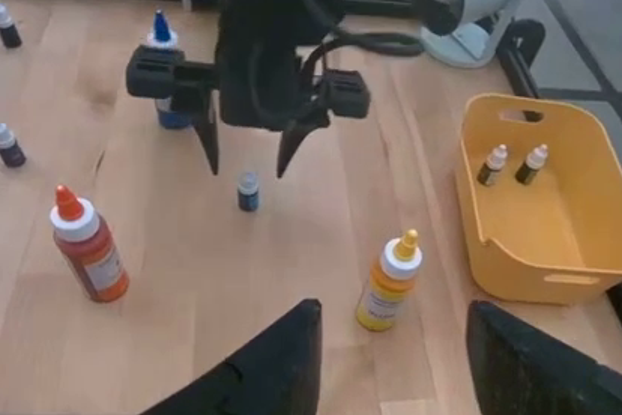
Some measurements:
Query: Planning a pinch grasp: is the yellow bottle at (394, 271) narrower than the 6 cm finger gap? Reply YES or NO.
Result: YES.
Query: What width must the gripper clear to close on the orange bottle at (83, 235)?
Result: 3.3 cm.
Query: What's the distance to the orange bottle at (83, 235) from the camera position?
Result: 32.1 cm.
Query: which is nearer, the yellow bottle at (394, 271) or the yellow-orange bin
Result: The yellow bottle.
